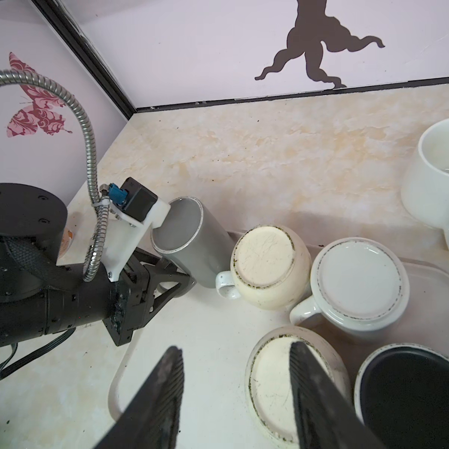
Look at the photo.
Measuring x from the photo's centre, increasing to the left, is the black ceramic mug seen at column 425, row 400's horizontal error positive or negative?

negative

Suppose the black ceramic mug seen at column 425, row 400 gets packed so it sits right over the grey cylindrical mug seen at column 193, row 240. In the photo, does the black ceramic mug seen at column 425, row 400 move right or left?

left

Picture a shutter sliding up over the image from the bottom. Which gets covered first: the black ceramic mug seen at column 425, row 400 or the white ceramic mug seen at column 358, row 280?

the black ceramic mug

To pass between the white ceramic mug seen at column 358, row 280 and the cream ceramic mug seen at column 265, row 264 without going around either, which side of the cream ceramic mug seen at column 265, row 264 should the fingers skim past, left or right?

right

Going straight to the white ceramic mug seen at column 358, row 280 from the cream ceramic mug seen at column 265, row 264, does the wrist move toward the image's left or right side?

right

Would the lens need a shorter focus distance for the black ceramic mug seen at column 425, row 400 than for the cream ceramic mug seen at column 265, row 264?

yes

